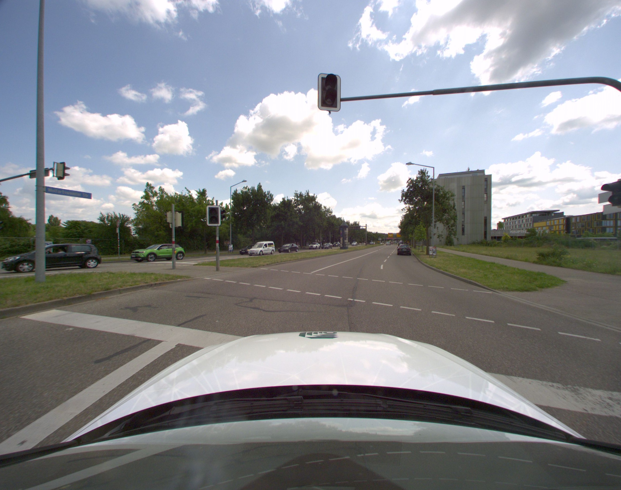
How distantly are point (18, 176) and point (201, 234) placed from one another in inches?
846

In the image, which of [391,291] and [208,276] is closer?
[391,291]

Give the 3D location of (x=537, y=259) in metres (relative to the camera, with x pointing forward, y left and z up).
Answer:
(17.31, -16.61, -1.18)

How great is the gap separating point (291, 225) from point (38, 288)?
1750 inches

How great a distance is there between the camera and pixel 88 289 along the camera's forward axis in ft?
19.7

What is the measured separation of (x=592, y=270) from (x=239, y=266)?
1904cm

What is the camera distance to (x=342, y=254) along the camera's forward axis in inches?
1064

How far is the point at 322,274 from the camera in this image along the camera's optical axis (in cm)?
1105

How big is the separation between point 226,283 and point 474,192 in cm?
9099

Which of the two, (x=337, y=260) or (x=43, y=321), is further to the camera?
(x=337, y=260)

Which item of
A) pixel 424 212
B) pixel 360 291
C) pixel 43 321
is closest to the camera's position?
pixel 43 321

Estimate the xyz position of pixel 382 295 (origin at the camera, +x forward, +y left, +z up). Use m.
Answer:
(7.01, -2.04, -1.55)

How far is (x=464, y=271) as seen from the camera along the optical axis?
39.5 feet

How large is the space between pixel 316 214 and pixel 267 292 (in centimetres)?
5025

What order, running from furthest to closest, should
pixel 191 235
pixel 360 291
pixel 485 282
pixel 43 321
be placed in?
pixel 191 235, pixel 485 282, pixel 360 291, pixel 43 321

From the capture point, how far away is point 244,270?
11.7 m

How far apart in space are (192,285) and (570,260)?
70.1ft

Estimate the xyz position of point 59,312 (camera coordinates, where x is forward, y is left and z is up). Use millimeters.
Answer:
(4719, 5182, -1376)

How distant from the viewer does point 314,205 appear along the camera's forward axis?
53.1m

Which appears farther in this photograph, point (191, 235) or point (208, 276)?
point (191, 235)

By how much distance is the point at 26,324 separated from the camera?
159 inches

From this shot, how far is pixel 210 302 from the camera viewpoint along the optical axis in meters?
5.69

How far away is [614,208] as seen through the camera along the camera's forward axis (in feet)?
17.8
